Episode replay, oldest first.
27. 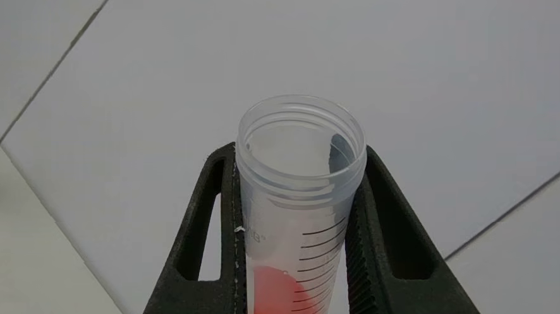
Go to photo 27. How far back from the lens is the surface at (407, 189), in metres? 0.345 m
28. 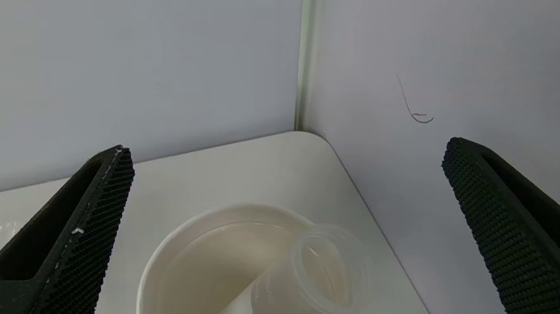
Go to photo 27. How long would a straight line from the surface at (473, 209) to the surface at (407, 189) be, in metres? 0.052 m
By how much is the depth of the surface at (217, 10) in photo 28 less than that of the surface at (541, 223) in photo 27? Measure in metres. 0.057 m
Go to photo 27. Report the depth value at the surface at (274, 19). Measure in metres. 0.372 m
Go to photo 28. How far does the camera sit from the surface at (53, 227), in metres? 0.090 m
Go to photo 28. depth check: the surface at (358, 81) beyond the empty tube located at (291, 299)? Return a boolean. true
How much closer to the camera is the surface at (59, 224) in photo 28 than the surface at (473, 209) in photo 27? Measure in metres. 0.242 m
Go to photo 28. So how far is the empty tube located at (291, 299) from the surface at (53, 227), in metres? 0.080 m
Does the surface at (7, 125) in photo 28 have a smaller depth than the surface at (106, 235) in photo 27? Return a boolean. true
